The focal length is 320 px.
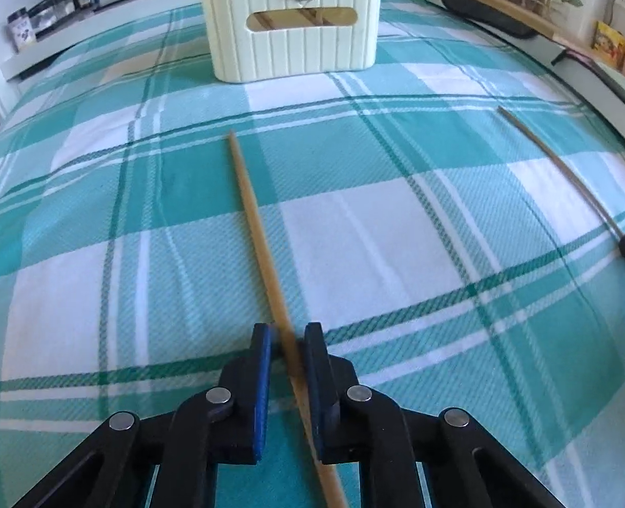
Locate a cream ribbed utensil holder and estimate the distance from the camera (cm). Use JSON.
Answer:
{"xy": [292, 42], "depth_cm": 22.8}

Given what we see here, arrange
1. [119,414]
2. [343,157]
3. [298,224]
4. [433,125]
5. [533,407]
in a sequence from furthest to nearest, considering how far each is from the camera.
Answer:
[433,125] > [343,157] > [298,224] > [533,407] > [119,414]

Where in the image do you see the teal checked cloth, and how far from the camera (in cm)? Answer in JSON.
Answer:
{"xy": [82, 222], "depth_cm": 15.8}

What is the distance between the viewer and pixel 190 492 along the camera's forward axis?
43mm

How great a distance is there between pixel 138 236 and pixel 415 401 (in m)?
0.157

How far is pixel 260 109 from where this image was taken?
22.1 cm

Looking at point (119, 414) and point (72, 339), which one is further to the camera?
point (72, 339)

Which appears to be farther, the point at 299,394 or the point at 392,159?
the point at 392,159

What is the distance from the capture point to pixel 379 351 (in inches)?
4.87

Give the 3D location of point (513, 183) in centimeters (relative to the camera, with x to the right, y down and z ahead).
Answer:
(14.1, -4.8, 18.5)

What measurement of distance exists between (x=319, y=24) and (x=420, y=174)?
16.2cm

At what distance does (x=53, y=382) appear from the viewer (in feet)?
0.340

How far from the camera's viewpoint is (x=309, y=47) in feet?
0.774

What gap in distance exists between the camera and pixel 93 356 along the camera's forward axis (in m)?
0.115

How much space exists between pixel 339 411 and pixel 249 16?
27.0 cm

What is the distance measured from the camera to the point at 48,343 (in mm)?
114

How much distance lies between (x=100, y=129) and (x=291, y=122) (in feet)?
0.560

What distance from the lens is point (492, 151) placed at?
8.06 inches

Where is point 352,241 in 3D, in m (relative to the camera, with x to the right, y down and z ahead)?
(0.019, -0.006, 0.154)
